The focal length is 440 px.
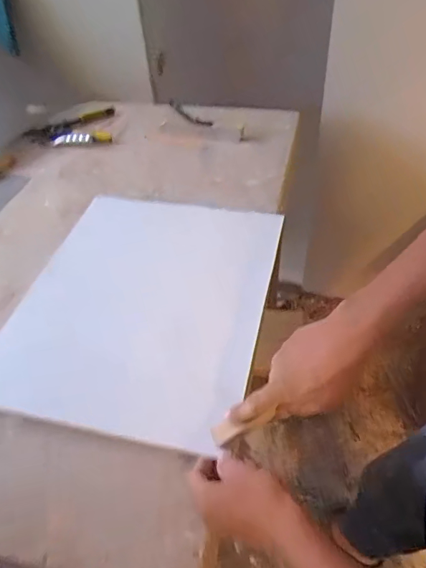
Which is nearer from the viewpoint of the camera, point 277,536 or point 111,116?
point 277,536

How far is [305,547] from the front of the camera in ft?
1.181

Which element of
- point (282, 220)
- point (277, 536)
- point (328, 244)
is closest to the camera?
point (277, 536)

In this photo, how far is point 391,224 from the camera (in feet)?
4.678

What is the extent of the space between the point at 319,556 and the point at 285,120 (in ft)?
3.191

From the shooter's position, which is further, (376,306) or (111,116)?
(111,116)

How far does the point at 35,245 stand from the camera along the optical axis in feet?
2.821

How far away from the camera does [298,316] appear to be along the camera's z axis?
1.285 m

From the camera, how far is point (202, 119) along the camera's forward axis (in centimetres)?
110.5

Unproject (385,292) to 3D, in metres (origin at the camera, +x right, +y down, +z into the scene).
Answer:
(0.163, 0.007, 0.415)

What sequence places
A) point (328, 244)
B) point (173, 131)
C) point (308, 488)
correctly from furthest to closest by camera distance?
point (328, 244) → point (308, 488) → point (173, 131)

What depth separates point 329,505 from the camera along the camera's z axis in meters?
1.212

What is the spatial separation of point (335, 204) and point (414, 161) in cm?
25.1

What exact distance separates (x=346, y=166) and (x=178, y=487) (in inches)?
41.35

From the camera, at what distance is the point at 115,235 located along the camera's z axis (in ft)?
2.599

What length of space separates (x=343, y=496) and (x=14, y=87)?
4.980 feet

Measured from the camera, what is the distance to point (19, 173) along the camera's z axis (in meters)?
0.986

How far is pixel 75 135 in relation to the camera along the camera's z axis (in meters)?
1.034

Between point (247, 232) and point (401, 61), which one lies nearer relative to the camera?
point (247, 232)

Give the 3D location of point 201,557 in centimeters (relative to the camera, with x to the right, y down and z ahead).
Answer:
(-1.2, 28.4, 46.2)

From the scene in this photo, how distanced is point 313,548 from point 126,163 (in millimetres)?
881

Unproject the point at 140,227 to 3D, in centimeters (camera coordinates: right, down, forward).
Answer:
(-13.2, -10.3, 80.7)

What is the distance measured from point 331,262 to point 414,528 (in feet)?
2.643
